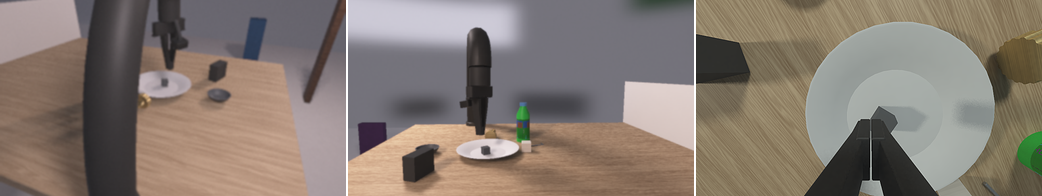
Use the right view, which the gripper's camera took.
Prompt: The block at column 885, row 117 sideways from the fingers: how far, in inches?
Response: 0.7 inches to the right

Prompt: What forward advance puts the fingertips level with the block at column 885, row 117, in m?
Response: ~0.044 meters

